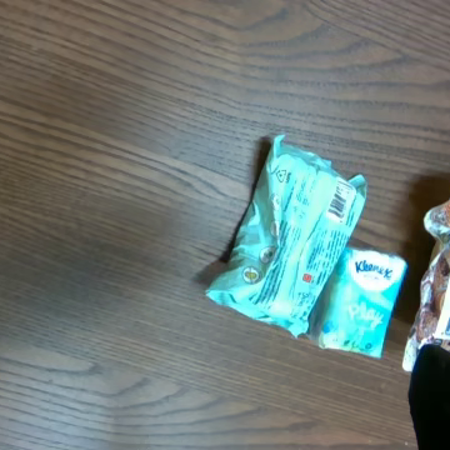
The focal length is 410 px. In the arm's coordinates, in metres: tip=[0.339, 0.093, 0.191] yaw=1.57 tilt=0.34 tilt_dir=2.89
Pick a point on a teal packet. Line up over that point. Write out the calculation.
Teal packet: pixel (306, 206)
Where the gripper would land: (145, 239)
Error right in the image ≈ 0.107 m
Error up in the image ≈ 0.026 m
Image right, in the arm's axes = (cos(yaw), sin(yaw)) = (cos(1.57), sin(1.57)) = (0.001, 1.000)
Image up, in the arm's axes = (-sin(yaw), cos(yaw)) = (-1.000, 0.001)
Move = error right * image right + error up * image up = 0.107 * (0.001, 1.000) + 0.026 * (-1.000, 0.001) = (-0.026, 0.107) m
Target = tip + move = (0.339, 0.093) + (-0.026, 0.107) = (0.313, 0.200) m
Distance to move = sqrt((-0.026)^2 + 0.107^2) = 0.110 m
Already lined up (within 0.02 m)? 0.110 >= 0.02, so no
